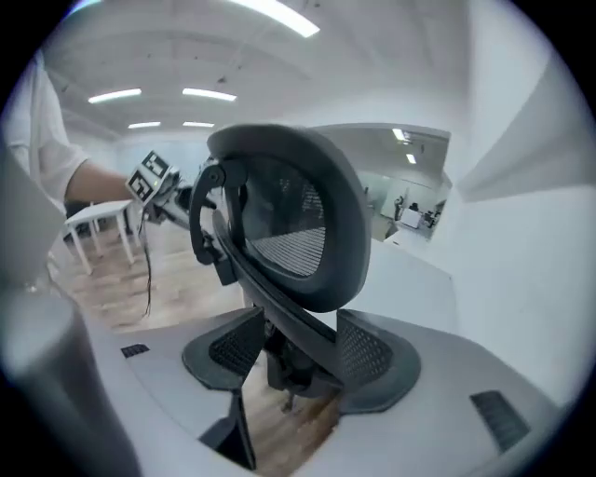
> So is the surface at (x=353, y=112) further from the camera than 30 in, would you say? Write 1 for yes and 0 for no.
1
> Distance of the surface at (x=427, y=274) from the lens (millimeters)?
665 mm
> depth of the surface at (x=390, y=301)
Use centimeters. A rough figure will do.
46 cm
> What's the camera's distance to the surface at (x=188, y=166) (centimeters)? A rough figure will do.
478 cm
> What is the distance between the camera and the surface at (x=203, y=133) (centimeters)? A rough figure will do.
445 cm
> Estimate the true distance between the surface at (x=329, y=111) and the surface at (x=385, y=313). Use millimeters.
3040 mm
